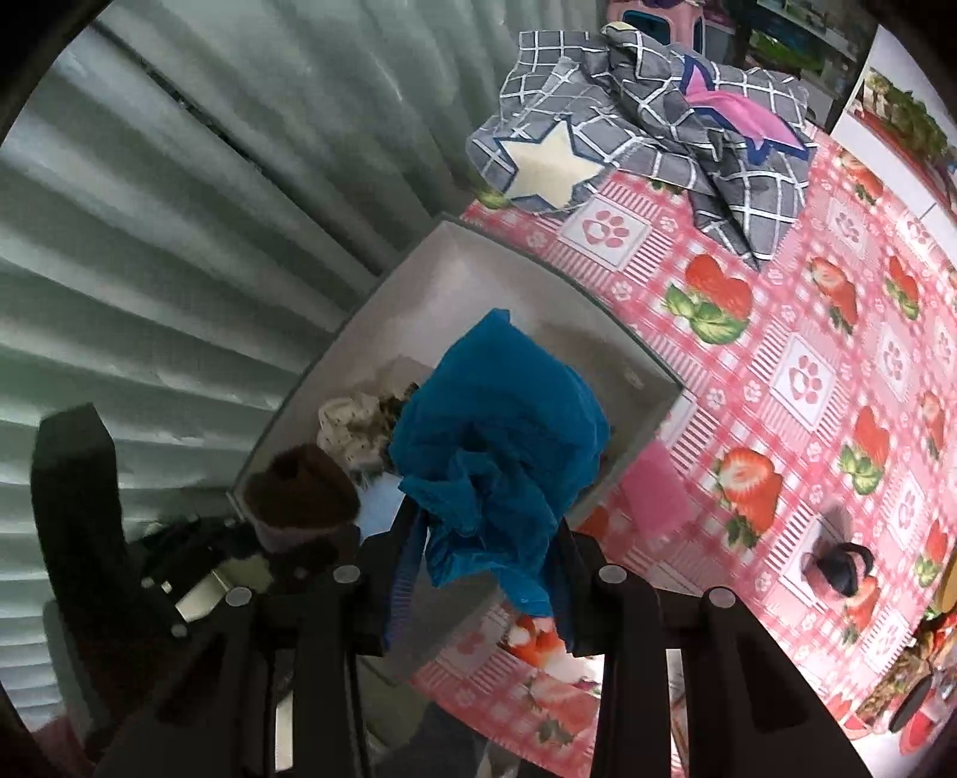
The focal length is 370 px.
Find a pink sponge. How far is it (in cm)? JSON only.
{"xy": [652, 490], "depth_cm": 25.4}
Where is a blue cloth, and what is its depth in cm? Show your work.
Position in the image: (500, 441)
Edge pixels: (397, 424), (587, 486)
Apparent size = sqrt((587 - 397)**2 + (486 - 424)**2) = 200 px
Real size ~ 6.1 cm
Depth = focal length * real size / apparent size = 370 * 6.1 / 200 = 11.3 cm
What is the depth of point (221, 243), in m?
0.458
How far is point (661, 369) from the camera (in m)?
0.196
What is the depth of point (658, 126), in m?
0.246
